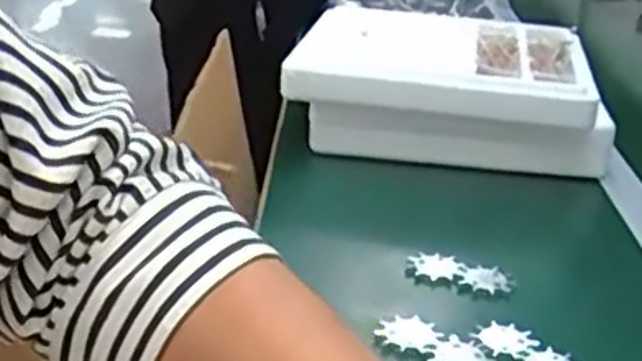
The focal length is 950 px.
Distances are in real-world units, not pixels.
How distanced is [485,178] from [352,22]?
252 mm

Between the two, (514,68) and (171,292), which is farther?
(514,68)

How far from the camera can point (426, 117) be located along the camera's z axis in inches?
33.80

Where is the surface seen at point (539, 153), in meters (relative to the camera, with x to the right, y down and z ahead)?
(0.197, -0.025, 0.844)

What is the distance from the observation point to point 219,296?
32.1 cm

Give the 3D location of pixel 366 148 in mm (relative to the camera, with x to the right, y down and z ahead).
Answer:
(43, -30, 884)

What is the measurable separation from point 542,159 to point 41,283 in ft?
1.944

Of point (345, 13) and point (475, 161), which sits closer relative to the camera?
point (475, 161)

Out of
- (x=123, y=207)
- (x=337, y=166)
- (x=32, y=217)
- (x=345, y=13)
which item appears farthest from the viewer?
(x=345, y=13)

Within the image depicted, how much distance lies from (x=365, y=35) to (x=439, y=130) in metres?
0.200

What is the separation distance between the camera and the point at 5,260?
31.4cm

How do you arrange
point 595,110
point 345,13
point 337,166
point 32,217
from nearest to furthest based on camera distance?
1. point 32,217
2. point 595,110
3. point 337,166
4. point 345,13

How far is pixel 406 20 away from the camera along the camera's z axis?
100.9cm

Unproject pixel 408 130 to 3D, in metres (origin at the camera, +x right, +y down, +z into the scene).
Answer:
(0.080, -0.046, 0.870)

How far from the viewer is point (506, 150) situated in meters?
0.857

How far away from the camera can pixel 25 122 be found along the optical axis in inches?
12.18

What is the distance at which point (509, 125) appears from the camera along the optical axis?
84.1 centimetres

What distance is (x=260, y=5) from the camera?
4.162 feet

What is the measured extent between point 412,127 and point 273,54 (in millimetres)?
441

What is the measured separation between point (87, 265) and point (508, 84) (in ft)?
1.827

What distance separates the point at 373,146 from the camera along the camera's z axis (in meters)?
0.884

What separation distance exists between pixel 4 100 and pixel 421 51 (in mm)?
690

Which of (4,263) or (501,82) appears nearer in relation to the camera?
(4,263)
